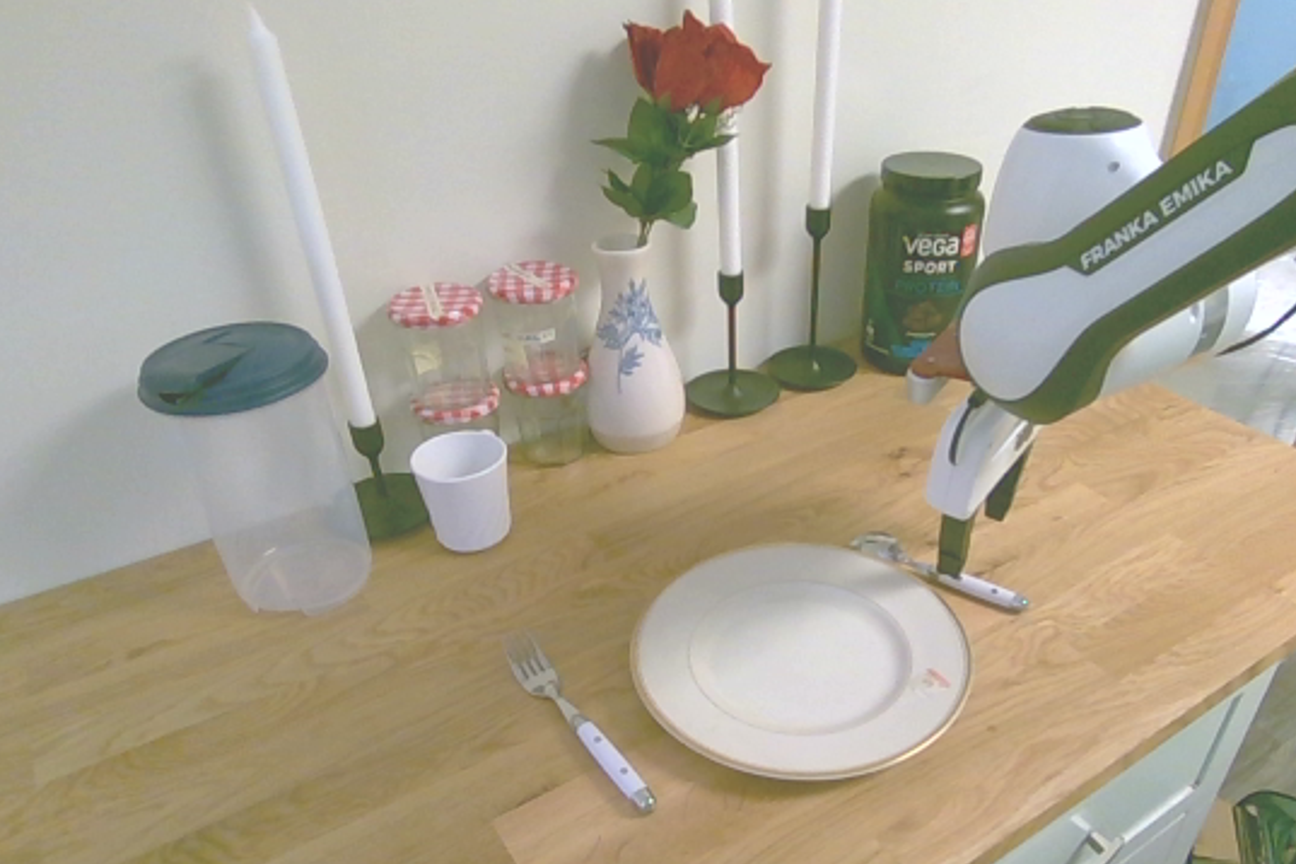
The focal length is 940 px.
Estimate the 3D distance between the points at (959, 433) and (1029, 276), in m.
0.153
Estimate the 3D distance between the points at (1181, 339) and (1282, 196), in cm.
13.9
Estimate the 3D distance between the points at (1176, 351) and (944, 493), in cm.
18.3
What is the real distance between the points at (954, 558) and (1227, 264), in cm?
37.4
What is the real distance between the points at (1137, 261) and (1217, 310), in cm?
11.3
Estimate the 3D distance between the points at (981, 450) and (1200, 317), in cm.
15.9
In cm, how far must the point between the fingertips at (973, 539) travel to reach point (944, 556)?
5.2
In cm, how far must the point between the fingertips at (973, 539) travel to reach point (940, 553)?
5.2
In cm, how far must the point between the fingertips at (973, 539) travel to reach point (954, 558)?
5.3
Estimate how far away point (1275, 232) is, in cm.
39.1
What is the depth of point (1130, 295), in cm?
44.9
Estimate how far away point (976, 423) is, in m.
0.637
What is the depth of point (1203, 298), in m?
0.435
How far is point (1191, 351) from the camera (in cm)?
53.0
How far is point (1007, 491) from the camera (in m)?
0.803
